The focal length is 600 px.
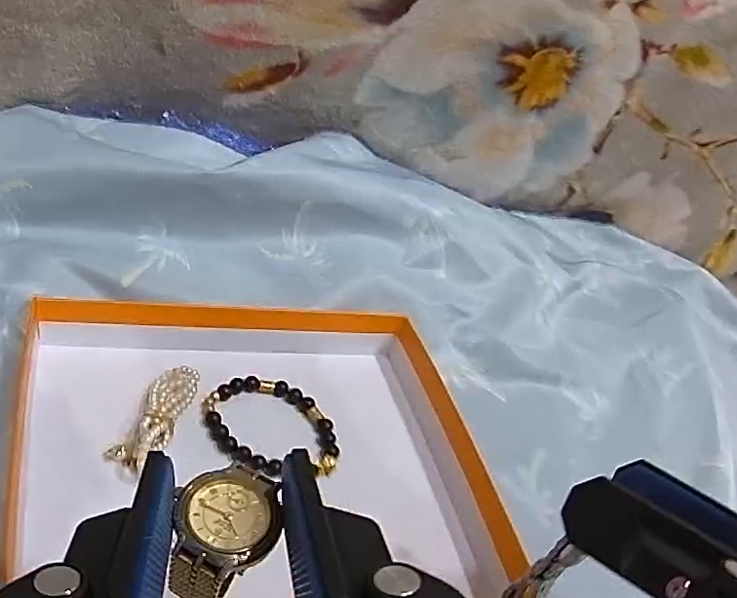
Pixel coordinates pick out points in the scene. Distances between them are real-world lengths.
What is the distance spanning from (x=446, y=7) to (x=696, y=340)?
33.4 centimetres

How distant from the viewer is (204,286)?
0.326m

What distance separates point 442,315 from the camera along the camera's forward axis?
376mm

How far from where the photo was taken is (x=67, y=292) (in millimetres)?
288

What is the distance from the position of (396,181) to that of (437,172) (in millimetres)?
92

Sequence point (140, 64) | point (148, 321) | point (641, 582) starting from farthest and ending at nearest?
point (140, 64) → point (148, 321) → point (641, 582)

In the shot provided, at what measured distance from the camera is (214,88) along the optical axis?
14.55 inches

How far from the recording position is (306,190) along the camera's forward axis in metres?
0.349

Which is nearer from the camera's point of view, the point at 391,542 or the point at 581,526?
the point at 581,526

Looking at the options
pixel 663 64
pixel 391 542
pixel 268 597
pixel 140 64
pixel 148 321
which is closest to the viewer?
pixel 268 597

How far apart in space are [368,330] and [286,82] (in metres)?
0.174

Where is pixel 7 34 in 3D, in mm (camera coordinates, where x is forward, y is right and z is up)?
(294, -212, 168)

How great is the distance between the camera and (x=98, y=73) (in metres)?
0.339

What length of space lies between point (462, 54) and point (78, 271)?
288 mm

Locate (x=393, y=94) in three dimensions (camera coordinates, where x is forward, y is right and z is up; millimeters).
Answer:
(410, 22, 143)

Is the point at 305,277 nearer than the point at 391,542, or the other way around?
the point at 391,542

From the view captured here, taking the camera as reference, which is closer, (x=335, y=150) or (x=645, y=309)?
(x=335, y=150)

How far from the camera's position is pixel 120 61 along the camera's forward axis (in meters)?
0.337

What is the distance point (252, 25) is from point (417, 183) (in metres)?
0.146

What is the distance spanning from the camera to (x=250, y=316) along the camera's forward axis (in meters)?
0.306

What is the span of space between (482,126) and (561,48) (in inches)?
3.41

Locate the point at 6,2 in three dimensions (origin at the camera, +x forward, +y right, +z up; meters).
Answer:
(0.279, -0.206, 0.184)

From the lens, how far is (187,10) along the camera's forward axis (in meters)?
0.323
